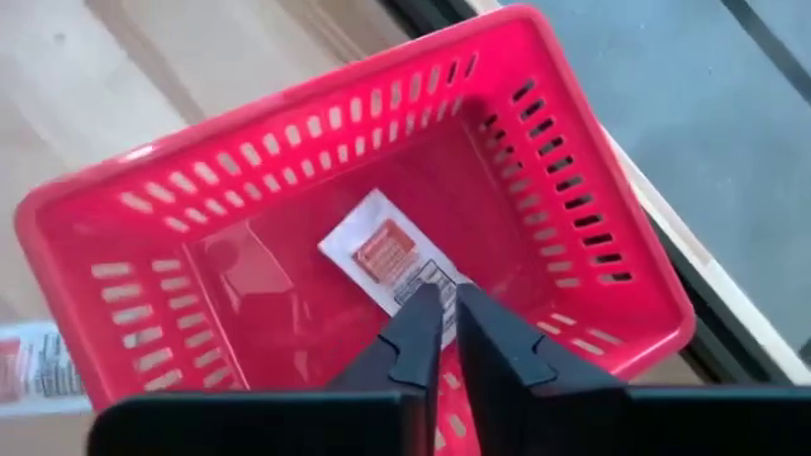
Q: How far is the white packet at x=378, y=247 from the fingertips along the camera's axes (x right, y down, z forward)? Express x, y, z in m as the signed offset from the fingertips to it.
A: [-0.023, -0.011, 0.046]
